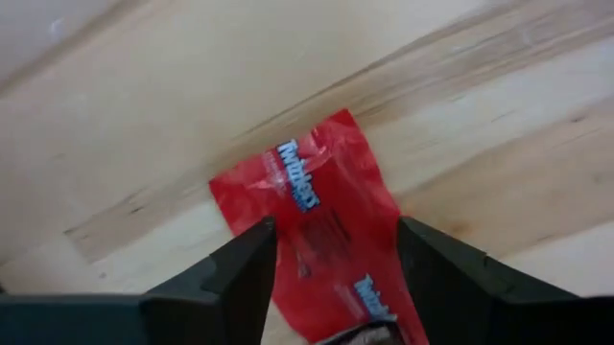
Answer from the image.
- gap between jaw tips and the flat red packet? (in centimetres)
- 0.6 cm
